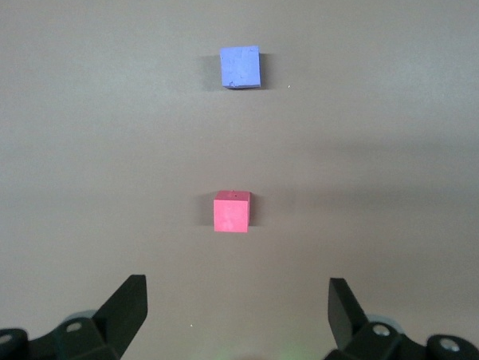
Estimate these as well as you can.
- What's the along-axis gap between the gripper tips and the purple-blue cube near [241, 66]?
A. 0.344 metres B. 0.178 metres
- A
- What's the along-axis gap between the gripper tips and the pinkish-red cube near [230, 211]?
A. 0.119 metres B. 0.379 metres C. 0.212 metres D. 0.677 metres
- B
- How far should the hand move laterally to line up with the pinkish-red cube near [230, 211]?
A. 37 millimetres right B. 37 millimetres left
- B
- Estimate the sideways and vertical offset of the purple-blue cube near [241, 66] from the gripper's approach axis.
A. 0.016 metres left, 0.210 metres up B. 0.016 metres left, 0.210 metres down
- A
